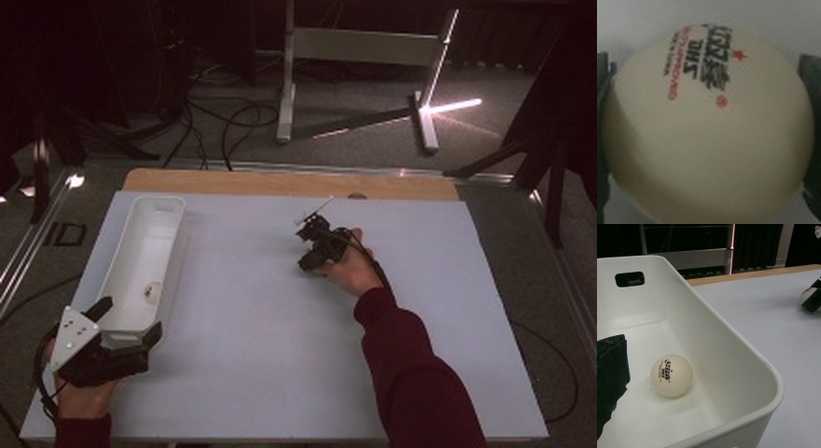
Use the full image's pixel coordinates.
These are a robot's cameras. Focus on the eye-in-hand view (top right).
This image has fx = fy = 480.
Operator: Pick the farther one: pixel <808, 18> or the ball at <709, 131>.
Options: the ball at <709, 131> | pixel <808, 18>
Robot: pixel <808, 18>
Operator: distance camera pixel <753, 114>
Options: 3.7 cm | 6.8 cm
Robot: 6.8 cm
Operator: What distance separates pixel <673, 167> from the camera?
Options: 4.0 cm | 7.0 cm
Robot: 7.0 cm
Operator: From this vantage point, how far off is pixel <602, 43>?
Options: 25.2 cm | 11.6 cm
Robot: 11.6 cm
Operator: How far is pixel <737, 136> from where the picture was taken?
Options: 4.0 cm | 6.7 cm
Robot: 6.7 cm
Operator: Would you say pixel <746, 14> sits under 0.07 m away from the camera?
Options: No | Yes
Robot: No
